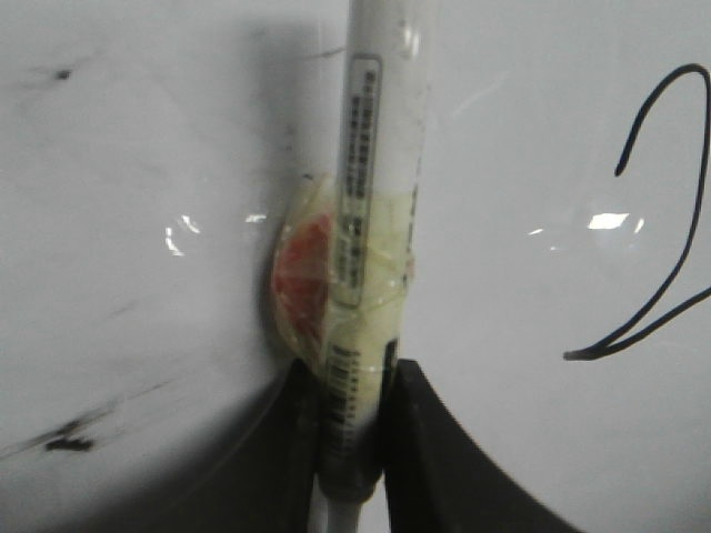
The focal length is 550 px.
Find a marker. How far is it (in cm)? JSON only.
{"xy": [389, 49], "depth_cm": 8.0}
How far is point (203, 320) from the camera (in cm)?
10.9
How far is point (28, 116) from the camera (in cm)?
9.6
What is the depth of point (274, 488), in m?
0.069
